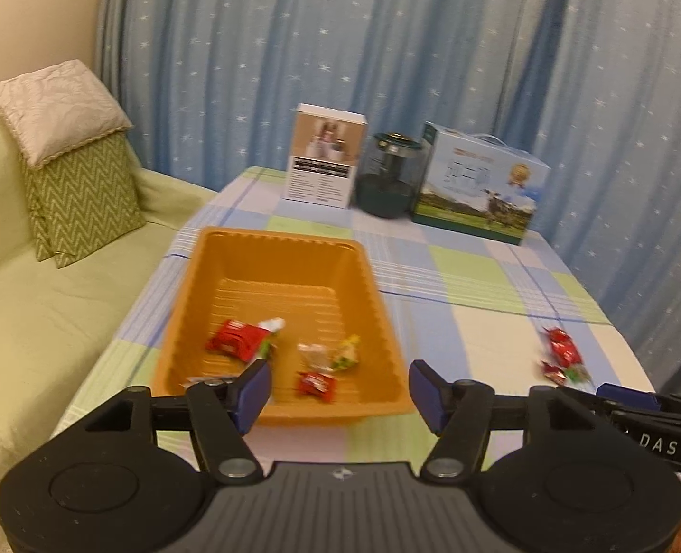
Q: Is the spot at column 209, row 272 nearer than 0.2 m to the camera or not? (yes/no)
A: no
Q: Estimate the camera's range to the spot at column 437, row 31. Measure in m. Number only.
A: 0.77
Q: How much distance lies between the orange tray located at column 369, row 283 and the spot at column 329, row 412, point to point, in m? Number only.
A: 0.18
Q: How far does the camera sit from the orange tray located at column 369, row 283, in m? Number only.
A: 0.40
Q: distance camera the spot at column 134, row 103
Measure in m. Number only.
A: 1.10
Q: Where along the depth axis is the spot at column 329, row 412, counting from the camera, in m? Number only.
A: 0.25
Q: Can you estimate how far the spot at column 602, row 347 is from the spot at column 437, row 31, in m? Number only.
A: 0.86
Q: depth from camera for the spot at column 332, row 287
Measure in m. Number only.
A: 0.48
